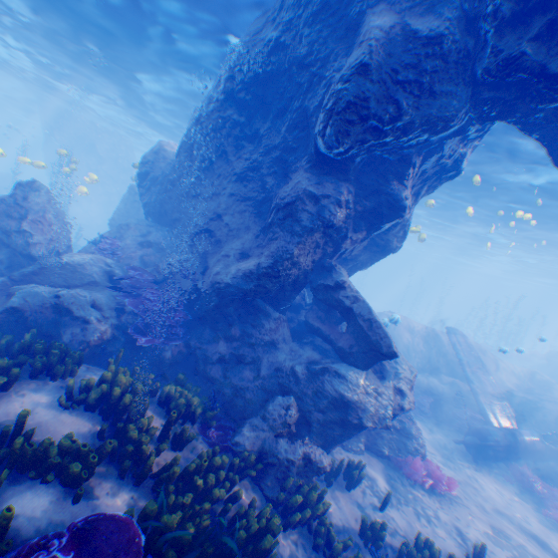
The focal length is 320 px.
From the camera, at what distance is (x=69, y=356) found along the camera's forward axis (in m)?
6.82

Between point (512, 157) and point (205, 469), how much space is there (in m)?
18.1

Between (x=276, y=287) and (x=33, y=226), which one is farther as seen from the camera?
(x=33, y=226)

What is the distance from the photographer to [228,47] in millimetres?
13716

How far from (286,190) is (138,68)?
639 inches

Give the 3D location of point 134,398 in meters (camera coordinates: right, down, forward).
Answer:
(-2.90, 2.39, 6.31)

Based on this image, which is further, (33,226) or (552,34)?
(33,226)

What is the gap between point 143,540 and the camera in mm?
3527

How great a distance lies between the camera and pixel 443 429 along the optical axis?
50.1 feet

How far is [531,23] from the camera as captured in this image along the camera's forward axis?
5897 mm

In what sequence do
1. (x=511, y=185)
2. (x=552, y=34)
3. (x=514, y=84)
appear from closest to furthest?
(x=552, y=34)
(x=514, y=84)
(x=511, y=185)

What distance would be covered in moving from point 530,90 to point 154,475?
10092 millimetres

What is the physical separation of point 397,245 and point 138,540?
1141cm

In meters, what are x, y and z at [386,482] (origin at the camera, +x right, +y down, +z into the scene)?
(3.11, 5.93, 9.01)

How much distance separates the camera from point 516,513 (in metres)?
10.6

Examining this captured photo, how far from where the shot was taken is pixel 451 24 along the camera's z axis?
6.54 metres

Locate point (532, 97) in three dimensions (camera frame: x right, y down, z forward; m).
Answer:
(5.05, -3.60, 6.45)

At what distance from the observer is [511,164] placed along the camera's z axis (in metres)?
16.0

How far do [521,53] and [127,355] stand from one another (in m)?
11.2

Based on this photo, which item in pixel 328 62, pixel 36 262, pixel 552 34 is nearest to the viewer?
pixel 552 34

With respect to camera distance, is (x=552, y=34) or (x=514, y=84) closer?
(x=552, y=34)

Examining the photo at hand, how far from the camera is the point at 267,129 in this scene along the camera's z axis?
33.7ft

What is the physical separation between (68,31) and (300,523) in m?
23.7
